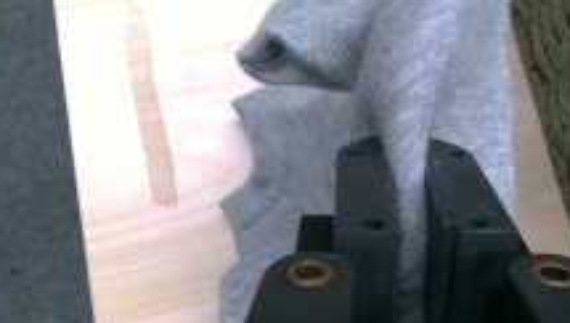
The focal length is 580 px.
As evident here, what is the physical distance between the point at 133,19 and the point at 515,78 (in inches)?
6.25

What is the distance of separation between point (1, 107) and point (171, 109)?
0.80 meters

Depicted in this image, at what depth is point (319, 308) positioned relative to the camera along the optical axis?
2.69 inches

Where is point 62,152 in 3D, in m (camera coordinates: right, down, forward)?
(-0.328, -0.013, 0.908)

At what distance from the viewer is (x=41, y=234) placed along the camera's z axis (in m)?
0.88

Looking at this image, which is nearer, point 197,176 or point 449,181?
point 449,181

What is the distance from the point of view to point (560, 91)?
0.20 m

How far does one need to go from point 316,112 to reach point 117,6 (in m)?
0.10

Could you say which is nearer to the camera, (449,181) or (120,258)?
(449,181)

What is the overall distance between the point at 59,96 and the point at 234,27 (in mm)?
761

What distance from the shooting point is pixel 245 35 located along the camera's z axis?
24.2cm

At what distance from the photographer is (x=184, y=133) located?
0.762 ft

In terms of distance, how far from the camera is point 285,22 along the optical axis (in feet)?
0.45

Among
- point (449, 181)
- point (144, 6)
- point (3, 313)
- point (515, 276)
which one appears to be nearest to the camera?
point (515, 276)

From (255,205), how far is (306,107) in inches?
1.63

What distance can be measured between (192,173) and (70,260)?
70.3 centimetres

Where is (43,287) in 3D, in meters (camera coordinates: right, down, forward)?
(-0.338, 0.180, 0.855)

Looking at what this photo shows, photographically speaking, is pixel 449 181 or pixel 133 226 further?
pixel 133 226

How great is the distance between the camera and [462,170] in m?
0.10

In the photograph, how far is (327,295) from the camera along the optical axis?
0.07 m

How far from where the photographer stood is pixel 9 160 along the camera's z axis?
2.987ft

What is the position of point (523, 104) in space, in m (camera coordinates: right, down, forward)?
(0.098, -0.023, 0.226)

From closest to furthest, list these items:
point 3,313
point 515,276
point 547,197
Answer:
point 515,276 < point 547,197 < point 3,313
